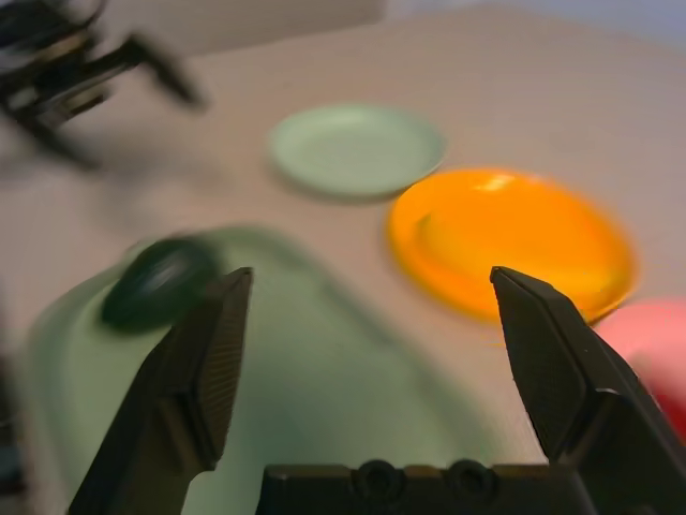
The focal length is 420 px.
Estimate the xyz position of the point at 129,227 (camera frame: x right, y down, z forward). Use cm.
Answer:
(-18.5, -2.6, 37.4)

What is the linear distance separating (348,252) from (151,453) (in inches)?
11.42

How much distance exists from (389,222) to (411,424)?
0.604ft

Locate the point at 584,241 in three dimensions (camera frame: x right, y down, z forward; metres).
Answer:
(0.211, -0.013, 0.356)

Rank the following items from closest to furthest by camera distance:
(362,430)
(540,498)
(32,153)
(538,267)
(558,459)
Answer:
(540,498)
(558,459)
(362,430)
(538,267)
(32,153)

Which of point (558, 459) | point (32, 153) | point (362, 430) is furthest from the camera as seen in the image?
point (32, 153)

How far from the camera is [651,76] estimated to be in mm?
616

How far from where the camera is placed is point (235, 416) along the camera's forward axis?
0.816 ft

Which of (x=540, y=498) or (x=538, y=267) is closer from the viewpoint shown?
(x=540, y=498)

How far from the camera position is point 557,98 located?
1.861 ft

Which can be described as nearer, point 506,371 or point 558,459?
point 558,459

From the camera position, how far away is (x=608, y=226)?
35.3 cm

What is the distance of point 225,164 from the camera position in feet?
1.49

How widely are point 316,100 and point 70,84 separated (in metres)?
0.34

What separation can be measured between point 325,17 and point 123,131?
1.831 feet

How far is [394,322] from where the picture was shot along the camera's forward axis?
30.4 centimetres

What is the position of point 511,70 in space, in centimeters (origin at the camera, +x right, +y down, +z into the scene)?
(26.8, -28.7, 64.2)

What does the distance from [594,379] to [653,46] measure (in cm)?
88.8

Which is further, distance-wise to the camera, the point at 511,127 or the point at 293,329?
the point at 511,127

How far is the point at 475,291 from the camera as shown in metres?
0.32

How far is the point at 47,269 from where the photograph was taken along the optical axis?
1.095 ft

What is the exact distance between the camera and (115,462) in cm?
6.6

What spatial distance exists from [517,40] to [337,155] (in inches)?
20.07
